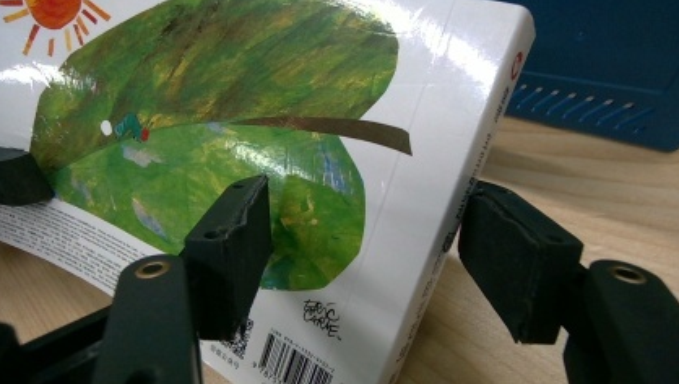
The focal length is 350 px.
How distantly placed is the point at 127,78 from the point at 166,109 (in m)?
0.024

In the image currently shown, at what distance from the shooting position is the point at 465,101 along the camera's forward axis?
0.274ft

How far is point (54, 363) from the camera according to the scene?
0.204 feet

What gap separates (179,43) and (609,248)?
0.544ft

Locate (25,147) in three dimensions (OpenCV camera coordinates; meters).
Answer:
(-0.130, -0.019, 0.145)

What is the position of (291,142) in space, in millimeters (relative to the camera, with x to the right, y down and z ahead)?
(-13, -14, 98)

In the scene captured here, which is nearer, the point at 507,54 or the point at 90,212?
the point at 507,54

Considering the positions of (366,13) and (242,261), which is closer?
(242,261)

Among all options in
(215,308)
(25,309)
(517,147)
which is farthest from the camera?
(25,309)

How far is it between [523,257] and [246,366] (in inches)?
3.12

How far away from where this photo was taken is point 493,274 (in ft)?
0.267

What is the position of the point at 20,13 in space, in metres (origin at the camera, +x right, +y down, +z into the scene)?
(-0.131, -0.073, 0.144)

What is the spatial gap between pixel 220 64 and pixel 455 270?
11.1 centimetres

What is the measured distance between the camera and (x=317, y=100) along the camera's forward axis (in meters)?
0.096

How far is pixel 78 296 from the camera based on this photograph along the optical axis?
17.9 centimetres

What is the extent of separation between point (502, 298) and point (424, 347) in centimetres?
5.6

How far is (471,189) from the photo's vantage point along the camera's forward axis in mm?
89

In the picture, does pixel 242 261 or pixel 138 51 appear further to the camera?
pixel 138 51

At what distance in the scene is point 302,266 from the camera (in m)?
0.095

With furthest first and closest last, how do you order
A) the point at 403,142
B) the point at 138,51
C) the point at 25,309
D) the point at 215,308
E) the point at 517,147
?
1. the point at 25,309
2. the point at 517,147
3. the point at 138,51
4. the point at 403,142
5. the point at 215,308

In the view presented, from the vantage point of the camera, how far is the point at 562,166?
0.496ft

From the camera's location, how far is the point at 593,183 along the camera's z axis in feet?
0.470

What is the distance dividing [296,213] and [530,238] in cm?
5.6
